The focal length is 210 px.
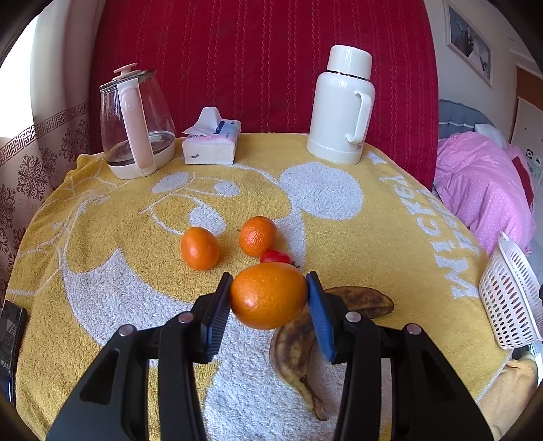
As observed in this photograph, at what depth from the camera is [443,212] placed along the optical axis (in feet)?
1.002

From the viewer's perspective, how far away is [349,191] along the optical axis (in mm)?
304

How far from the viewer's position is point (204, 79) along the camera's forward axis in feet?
1.954

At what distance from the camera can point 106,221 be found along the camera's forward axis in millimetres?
219

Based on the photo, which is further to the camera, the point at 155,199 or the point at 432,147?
the point at 432,147

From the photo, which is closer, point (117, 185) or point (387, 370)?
point (387, 370)

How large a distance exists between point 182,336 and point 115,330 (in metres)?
0.131

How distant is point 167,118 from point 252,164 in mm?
189

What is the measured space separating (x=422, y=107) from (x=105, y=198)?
1281mm

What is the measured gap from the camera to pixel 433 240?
0.771 feet

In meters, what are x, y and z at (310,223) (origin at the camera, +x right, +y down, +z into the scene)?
(0.049, 0.000, 0.248)

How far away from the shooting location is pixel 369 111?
289 millimetres

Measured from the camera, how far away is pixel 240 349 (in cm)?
13.7

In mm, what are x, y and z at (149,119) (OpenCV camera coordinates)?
(-207, -180, 285)

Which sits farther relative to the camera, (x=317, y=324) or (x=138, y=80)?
(x=138, y=80)

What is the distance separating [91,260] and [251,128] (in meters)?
0.683

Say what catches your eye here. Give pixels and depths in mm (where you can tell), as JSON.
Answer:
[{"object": "white thermos", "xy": [343, 109], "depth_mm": 318}, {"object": "glass kettle", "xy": [136, 129]}, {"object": "tissue pack", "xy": [210, 142], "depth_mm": 321}, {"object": "small red fruit", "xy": [276, 257]}, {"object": "dark phone", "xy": [10, 332]}]

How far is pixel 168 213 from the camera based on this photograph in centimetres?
23.9
